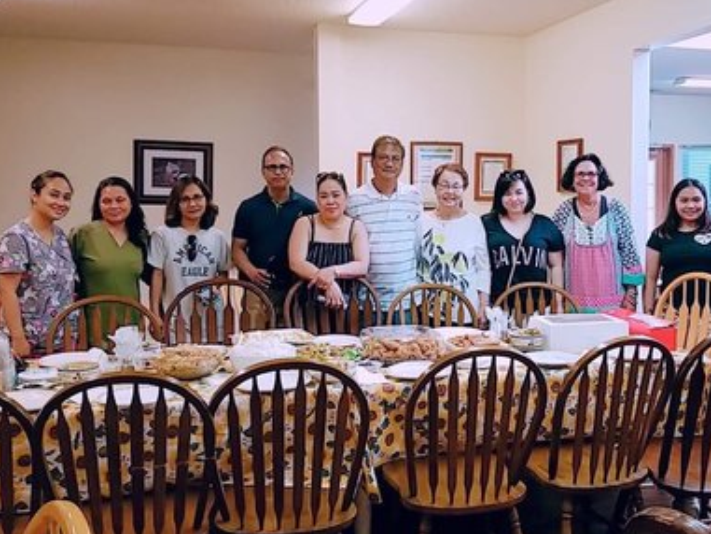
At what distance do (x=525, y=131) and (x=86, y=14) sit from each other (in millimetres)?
3239

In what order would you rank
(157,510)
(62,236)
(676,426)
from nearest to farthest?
1. (157,510)
2. (676,426)
3. (62,236)

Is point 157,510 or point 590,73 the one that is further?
point 590,73

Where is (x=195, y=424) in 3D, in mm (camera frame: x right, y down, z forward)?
(-445, 439, 2251)

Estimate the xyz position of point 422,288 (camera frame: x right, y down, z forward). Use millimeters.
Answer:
(302, 95, 3499)

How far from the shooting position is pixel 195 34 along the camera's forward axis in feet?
19.6

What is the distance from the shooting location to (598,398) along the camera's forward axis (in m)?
2.28

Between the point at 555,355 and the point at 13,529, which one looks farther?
the point at 555,355

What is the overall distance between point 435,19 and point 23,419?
419cm

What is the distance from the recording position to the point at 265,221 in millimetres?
3895

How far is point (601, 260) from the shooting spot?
12.4ft

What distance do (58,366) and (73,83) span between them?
438 cm

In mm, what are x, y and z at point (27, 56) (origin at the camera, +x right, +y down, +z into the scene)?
(-2529, -1628, 6238)

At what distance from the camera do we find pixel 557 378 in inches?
99.8

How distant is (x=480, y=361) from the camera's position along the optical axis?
261 cm

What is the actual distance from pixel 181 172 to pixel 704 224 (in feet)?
14.3

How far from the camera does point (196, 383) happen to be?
247 cm

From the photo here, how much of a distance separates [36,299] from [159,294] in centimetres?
57

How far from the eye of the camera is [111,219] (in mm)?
3558

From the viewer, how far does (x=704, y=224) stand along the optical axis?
3684mm

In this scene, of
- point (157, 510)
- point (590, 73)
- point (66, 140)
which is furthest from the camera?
point (66, 140)

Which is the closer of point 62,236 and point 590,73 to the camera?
point 62,236

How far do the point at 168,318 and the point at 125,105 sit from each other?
3579 millimetres
